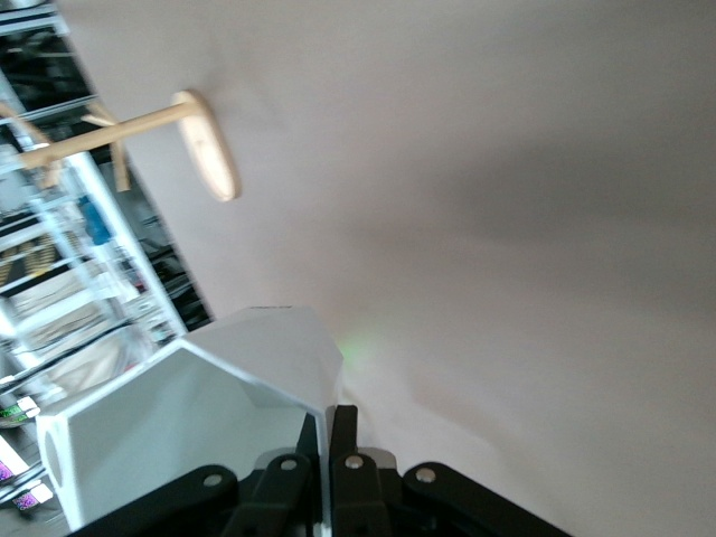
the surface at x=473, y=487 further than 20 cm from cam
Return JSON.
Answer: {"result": false}
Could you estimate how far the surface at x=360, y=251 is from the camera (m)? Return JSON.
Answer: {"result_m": 0.624}
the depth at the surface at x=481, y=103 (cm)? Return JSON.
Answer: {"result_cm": 36.3}
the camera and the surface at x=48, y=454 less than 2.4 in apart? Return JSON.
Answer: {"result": false}
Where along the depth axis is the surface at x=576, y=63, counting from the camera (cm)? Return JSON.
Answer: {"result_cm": 29.4}
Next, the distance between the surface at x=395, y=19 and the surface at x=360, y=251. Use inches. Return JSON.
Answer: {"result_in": 12.3}
